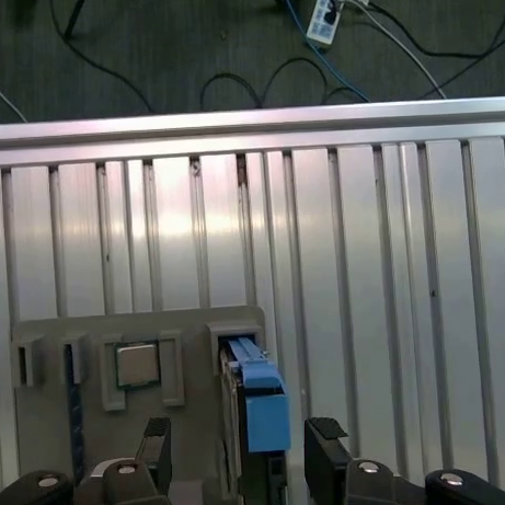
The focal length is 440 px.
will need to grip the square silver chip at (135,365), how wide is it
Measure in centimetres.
3.4
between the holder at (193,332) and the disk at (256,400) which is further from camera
holder
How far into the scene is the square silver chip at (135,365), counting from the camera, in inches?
13.7
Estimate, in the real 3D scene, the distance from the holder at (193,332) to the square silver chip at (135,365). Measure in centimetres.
5.3
